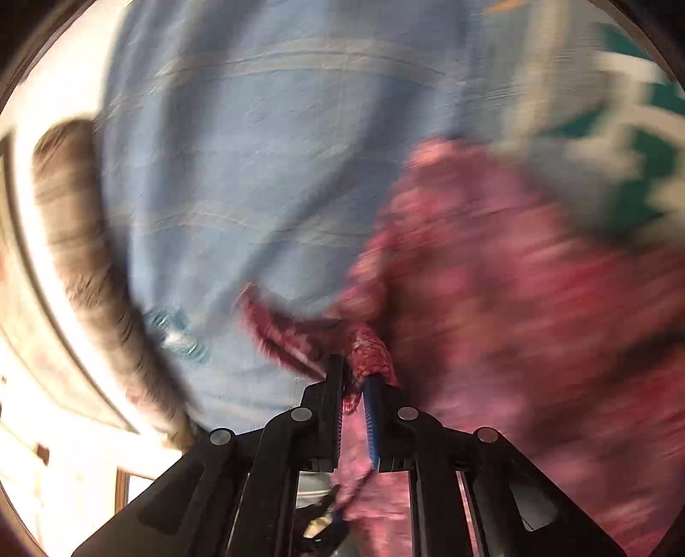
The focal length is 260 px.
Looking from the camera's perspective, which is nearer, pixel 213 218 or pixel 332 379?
pixel 332 379

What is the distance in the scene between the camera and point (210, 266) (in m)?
0.295

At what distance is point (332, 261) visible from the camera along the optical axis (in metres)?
0.276

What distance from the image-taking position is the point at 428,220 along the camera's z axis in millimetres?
117

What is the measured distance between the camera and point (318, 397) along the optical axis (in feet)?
0.288

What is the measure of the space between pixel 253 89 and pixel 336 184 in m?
0.128

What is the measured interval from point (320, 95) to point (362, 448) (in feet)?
0.943

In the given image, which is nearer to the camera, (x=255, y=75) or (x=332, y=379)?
(x=332, y=379)

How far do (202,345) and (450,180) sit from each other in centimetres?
43.1

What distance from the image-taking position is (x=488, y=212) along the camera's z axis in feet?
0.335

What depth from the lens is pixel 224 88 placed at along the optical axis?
17.8 centimetres

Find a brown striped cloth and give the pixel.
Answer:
(77, 240)

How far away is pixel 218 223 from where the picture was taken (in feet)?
0.864

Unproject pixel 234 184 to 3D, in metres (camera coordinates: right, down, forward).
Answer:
(-0.116, -0.112, 0.239)

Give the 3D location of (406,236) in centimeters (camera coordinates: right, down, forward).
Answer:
(2.9, -2.8, 12.6)

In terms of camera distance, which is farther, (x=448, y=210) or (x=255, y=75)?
(x=255, y=75)

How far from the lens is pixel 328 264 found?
27.8cm

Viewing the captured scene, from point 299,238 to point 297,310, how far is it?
0.305 ft
